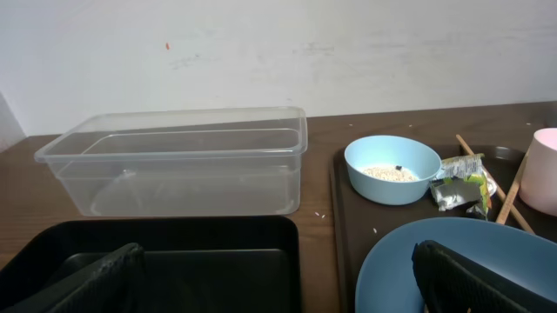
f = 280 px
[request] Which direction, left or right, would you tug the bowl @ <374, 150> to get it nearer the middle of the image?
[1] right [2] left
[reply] 2
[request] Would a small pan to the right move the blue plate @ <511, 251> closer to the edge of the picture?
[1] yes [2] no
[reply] 2
